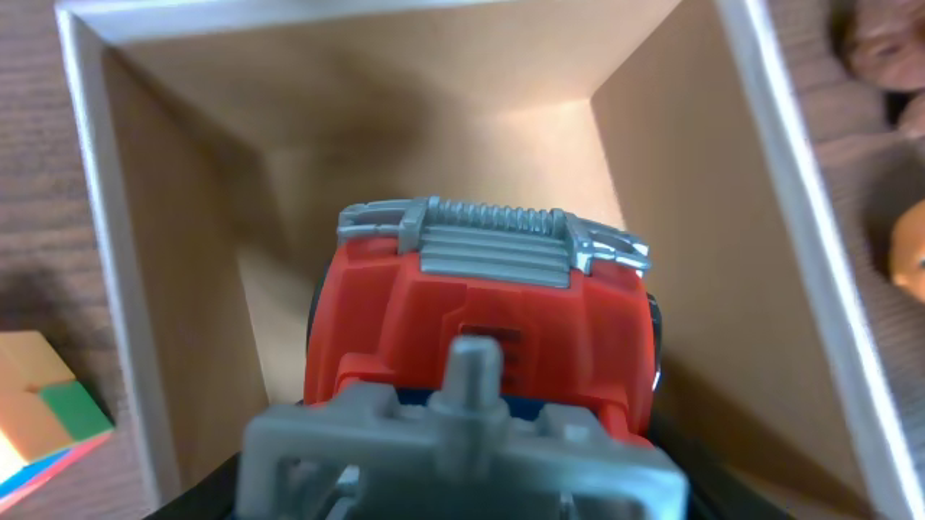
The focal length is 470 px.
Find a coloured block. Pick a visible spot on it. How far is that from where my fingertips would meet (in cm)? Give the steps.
Where the fingertips would meet: at (461, 427), depth ≈ 9.5 cm
Coloured block: at (65, 396), depth ≈ 16.9 cm
Forward = object depth - fingertip depth = 16.9 - 9.5 = 7.4 cm
Right of the fingertips ≈ -14.5 cm
Down from the fingertips ≈ 1.6 cm
Total distance = √(forward² + right² + down²) = √(7.4² + (-14.5)² + 1.6²) = 16.4 cm
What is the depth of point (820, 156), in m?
0.26
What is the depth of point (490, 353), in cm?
6.1
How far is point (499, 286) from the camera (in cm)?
7.6
